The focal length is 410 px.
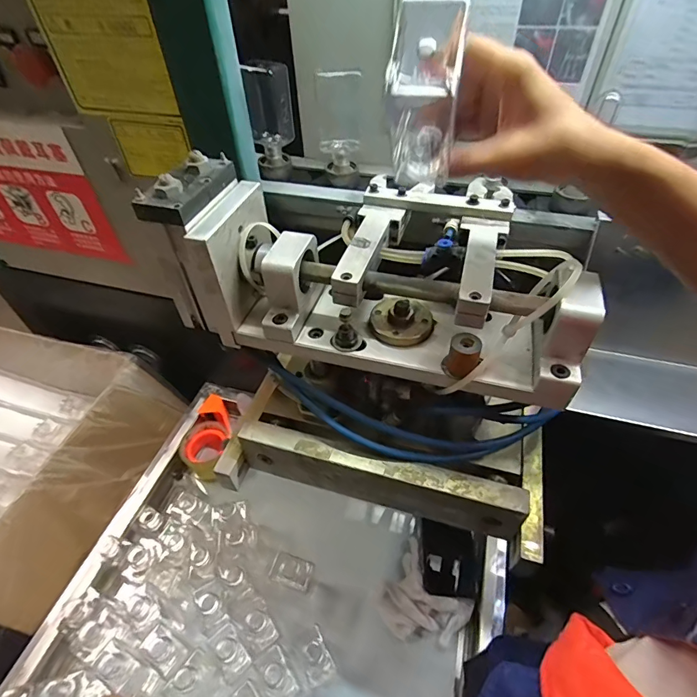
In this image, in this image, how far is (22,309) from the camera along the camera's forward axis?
83.9 centimetres

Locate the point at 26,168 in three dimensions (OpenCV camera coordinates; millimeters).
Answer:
(-440, -247, 565)

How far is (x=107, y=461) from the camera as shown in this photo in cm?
67.7

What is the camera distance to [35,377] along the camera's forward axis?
935mm

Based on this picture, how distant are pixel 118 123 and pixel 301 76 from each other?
24.2cm

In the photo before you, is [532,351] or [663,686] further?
[532,351]

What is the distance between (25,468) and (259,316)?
0.716 m

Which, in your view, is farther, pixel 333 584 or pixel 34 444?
pixel 34 444

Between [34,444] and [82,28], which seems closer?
[82,28]

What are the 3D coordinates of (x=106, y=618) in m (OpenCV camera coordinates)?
(-0.305, 0.340, 0.520)

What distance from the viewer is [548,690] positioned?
24.2 cm

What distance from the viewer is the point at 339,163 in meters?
0.556

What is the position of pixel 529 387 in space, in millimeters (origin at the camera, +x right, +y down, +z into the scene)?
(149, 32, 340)

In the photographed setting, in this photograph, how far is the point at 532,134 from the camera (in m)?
0.263

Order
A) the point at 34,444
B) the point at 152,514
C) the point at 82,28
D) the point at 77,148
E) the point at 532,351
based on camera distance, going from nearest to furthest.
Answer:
the point at 532,351, the point at 82,28, the point at 77,148, the point at 152,514, the point at 34,444

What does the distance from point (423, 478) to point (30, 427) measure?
0.915 metres

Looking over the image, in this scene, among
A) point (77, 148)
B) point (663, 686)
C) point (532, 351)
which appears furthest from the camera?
point (77, 148)

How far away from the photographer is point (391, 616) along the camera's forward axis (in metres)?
0.578

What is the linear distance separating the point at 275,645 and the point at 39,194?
0.690 m

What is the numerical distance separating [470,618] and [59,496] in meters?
0.626

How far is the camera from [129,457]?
27.79 inches

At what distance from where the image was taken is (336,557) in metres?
0.663

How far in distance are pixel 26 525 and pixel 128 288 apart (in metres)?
0.381
